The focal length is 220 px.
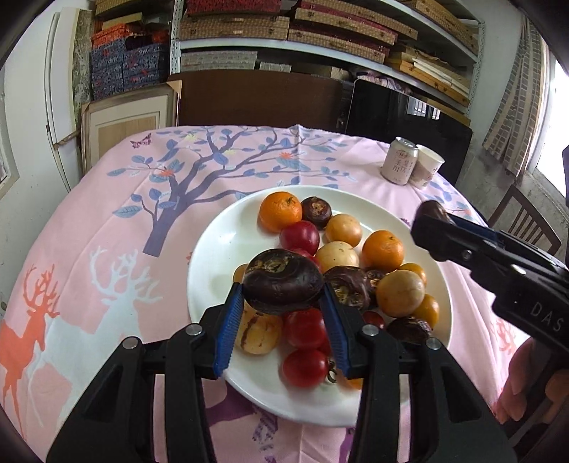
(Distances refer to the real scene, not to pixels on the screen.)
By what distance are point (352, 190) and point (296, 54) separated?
1.030m

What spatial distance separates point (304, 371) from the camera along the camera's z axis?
120 mm

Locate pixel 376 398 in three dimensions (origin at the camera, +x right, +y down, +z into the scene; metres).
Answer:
(0.027, 0.046, 0.045)

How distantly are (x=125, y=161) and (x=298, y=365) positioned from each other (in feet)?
1.491

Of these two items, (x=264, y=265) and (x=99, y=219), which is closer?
(x=264, y=265)

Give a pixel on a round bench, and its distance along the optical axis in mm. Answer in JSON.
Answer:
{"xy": [107, 221], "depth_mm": 221}

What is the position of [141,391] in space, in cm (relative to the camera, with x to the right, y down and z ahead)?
(-4.7, 5.3, 4.8)

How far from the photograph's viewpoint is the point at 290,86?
2.950ft

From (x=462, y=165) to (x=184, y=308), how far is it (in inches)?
68.62

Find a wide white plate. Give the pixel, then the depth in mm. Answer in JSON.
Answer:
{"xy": [221, 246], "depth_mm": 200}

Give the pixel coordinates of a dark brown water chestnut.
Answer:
(283, 281)

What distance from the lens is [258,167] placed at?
36.9 centimetres

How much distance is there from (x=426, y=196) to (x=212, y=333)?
0.470 meters

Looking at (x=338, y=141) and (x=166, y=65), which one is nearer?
(x=338, y=141)

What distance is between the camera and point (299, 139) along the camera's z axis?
47.1 centimetres

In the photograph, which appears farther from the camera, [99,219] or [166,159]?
[166,159]

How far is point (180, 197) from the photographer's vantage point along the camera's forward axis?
28.1cm

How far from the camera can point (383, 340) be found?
6.8 cm

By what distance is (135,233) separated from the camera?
0.222m

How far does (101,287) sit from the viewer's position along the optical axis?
0.158 meters
